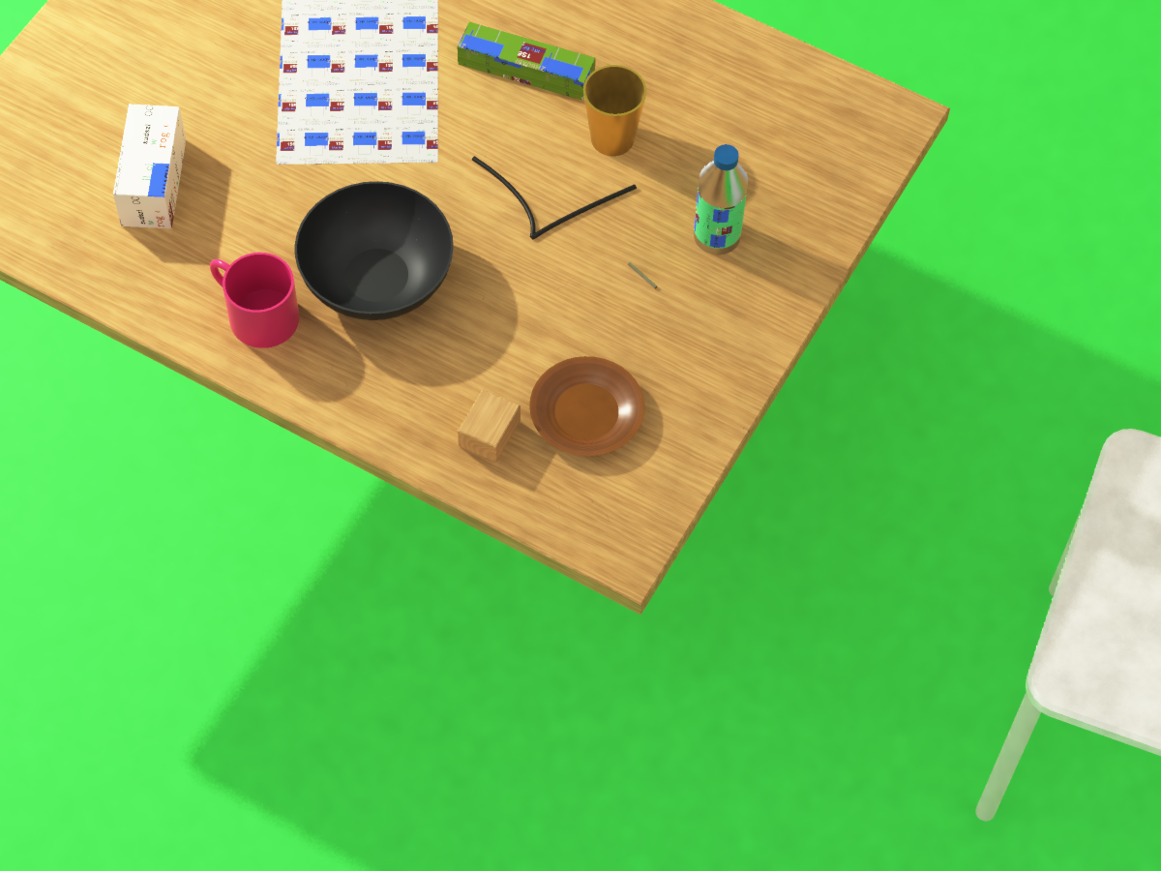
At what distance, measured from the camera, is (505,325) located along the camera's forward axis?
3.140 meters

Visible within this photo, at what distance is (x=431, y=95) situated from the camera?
3312 millimetres

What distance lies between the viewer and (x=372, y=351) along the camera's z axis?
311.8 cm

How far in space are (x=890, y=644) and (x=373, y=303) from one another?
103.9 cm

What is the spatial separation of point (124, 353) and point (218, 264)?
90.2 cm

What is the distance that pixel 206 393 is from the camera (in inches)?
154.15

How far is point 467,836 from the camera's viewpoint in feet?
11.703

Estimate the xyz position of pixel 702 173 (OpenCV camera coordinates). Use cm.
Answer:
(15.1, -32.4, 309.9)

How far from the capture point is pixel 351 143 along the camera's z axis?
327.2 centimetres

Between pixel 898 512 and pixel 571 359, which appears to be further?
pixel 898 512

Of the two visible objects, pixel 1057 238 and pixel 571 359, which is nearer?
pixel 571 359

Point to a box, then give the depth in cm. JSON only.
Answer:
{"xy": [150, 166], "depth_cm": 316.1}

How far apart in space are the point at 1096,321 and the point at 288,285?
1.484 metres

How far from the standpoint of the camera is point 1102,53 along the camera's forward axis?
4.272m

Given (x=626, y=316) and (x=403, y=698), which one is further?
(x=403, y=698)

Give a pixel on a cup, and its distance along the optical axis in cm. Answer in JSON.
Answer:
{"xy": [613, 107], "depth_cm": 327.2}

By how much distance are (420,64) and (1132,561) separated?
3.761 ft

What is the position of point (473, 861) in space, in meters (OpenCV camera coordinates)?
(-0.151, 0.603, 3.549)

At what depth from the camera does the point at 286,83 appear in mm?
3318
